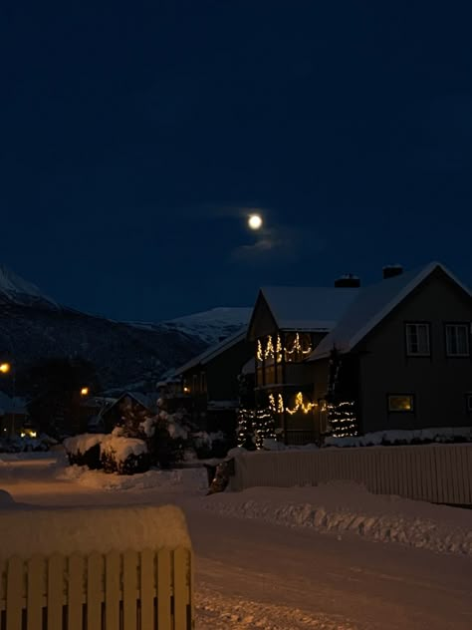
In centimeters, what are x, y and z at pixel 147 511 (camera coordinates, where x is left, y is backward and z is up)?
(57, -555, -128)

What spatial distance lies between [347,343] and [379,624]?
29252 millimetres

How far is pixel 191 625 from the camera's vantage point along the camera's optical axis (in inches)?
215

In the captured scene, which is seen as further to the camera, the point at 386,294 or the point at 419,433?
the point at 386,294

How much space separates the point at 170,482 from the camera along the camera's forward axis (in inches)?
1281

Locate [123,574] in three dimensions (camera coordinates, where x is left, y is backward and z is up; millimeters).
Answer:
(695, -5312, -1609)

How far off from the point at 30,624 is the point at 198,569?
721 cm

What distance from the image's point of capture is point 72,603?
5.19m

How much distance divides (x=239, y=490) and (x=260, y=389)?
19.5m

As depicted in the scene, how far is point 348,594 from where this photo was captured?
1020 cm

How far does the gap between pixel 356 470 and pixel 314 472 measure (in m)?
2.22

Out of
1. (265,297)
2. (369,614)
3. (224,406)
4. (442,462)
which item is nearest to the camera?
(369,614)

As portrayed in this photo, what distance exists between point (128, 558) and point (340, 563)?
7.89 m

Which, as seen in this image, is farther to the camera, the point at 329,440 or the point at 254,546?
the point at 329,440

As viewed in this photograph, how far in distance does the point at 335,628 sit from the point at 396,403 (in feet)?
97.0

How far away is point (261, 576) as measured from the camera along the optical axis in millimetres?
11562

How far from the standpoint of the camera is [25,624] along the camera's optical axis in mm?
5125

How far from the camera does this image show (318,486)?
22.1 m

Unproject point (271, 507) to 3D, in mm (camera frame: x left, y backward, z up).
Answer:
(-836, -20250, -4556)

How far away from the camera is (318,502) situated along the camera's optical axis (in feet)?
63.7

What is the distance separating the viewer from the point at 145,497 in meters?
27.3

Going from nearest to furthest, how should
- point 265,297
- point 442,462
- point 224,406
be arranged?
point 442,462 < point 265,297 < point 224,406
